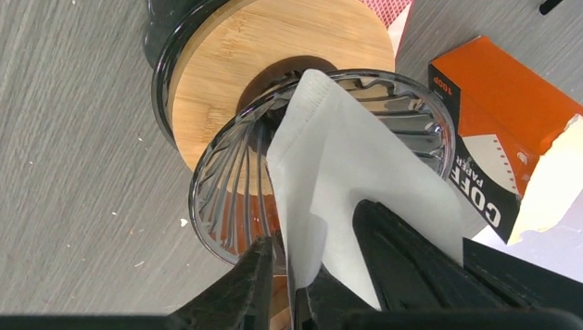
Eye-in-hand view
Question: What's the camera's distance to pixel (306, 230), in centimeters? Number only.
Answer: 12.9

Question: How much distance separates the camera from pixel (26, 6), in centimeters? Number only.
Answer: 21.4

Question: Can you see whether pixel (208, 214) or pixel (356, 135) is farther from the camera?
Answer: pixel (208, 214)

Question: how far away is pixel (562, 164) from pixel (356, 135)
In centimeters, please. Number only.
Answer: 23.4

